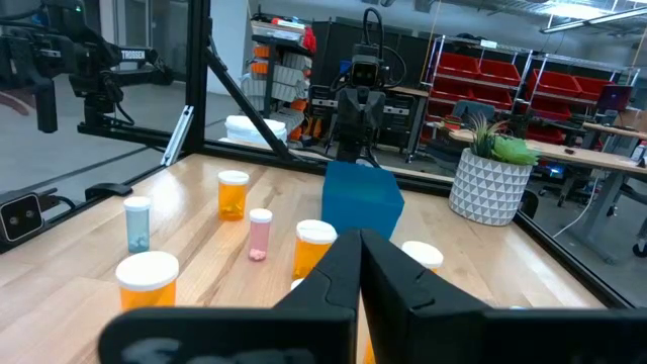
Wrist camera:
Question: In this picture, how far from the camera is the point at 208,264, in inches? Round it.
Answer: Roughly 15 inches.

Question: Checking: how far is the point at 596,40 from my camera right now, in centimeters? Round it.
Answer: Roughly 415 centimeters from the viewpoint.

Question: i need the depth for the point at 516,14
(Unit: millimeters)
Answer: The point at 516,14 sits about 4160 millimeters away.

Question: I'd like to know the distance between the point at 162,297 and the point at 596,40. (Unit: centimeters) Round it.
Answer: About 565 centimeters.

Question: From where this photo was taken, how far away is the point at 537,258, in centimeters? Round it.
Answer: The depth is 53 centimeters.

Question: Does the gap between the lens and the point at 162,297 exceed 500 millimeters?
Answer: no

